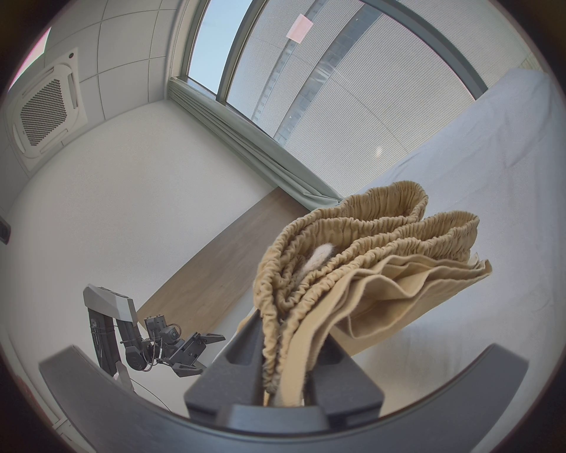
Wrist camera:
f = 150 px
> The point at (292, 179) is how far from the camera?
approximately 1.22 meters
> I'm trying to tell which is farther from the camera, the point at (225, 140) or the point at (163, 158).
the point at (225, 140)
> At what distance from the camera does the point at (306, 197) appear?
approximately 1.23 meters
> Guess how far the point at (160, 303) is from the lens.
approximately 0.68 meters
